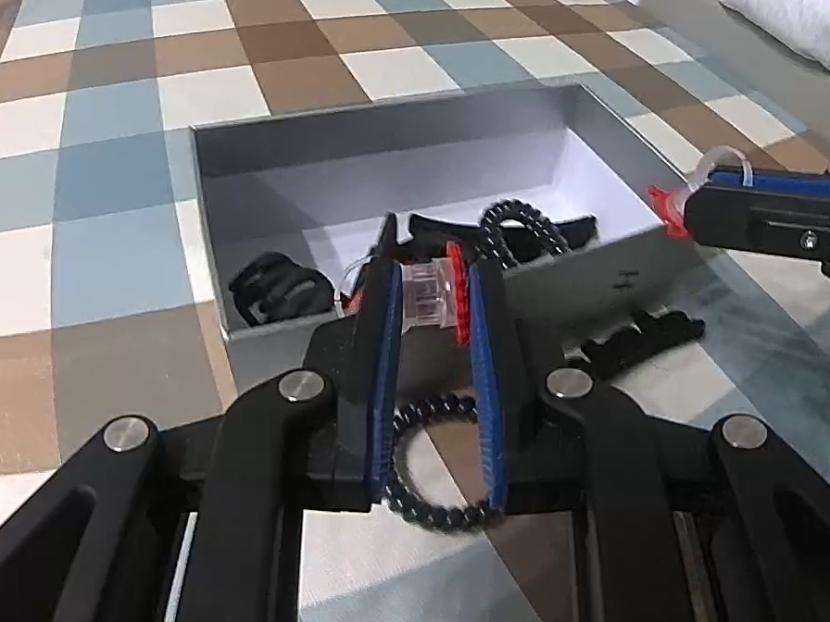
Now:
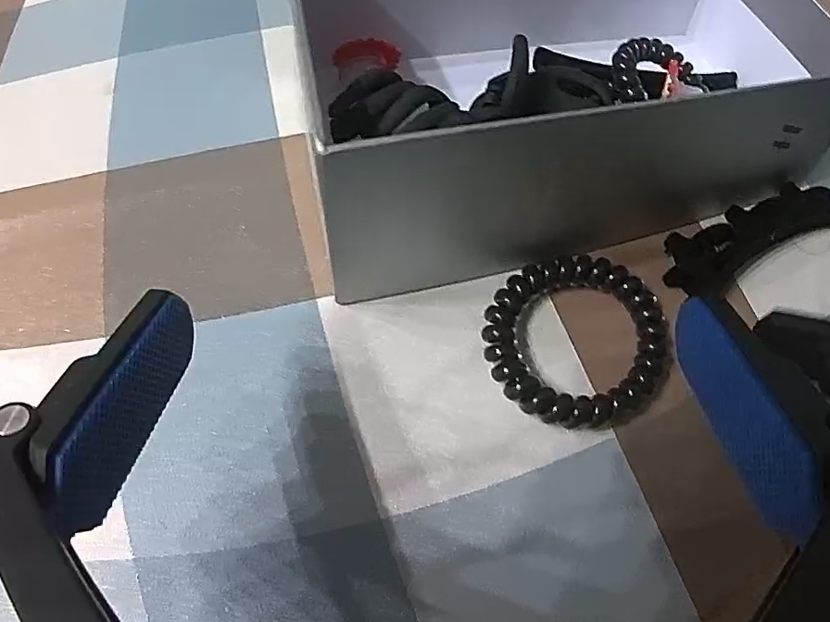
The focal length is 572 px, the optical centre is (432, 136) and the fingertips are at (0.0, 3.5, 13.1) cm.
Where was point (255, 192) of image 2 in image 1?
[176, 349]
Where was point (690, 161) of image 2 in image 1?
[541, 310]
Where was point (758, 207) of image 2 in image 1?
[610, 339]
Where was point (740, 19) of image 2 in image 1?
[596, 169]
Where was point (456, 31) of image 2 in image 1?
[342, 204]
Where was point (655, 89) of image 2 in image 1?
[517, 245]
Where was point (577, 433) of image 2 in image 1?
[453, 537]
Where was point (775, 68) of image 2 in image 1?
[626, 211]
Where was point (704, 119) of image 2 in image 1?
[545, 280]
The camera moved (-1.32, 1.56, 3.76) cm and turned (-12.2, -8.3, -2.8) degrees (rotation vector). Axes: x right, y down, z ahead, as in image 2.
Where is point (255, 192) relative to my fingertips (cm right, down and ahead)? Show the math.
Same point in image 1: (176, 349)
Lens distortion: too large to triangulate
Depth by eye ≈ 17.4 cm
Right of the camera ≈ -5.6 cm
Down from the camera ≈ 1.8 cm
From the fingertips = (right, down, depth) - fingertips = (-5.6, 1.8, 17.4) - (0.0, 3.5, 13.1) = (-5.6, -1.7, 4.3) cm
If I closed now, would that point be between the fingertips? no
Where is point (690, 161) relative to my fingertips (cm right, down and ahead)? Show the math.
Same point in image 1: (541, 310)
Lens distortion: too large to triangulate
Depth by eye ≈ 14.6 cm
Right of the camera ≈ 7.1 cm
Down from the camera ≈ 0.7 cm
From the fingertips = (right, down, depth) - fingertips = (7.1, 0.7, 14.6) - (0.0, 3.5, 13.1) = (7.1, -2.8, 1.5) cm
If I closed now, would that point be between the fingertips? no
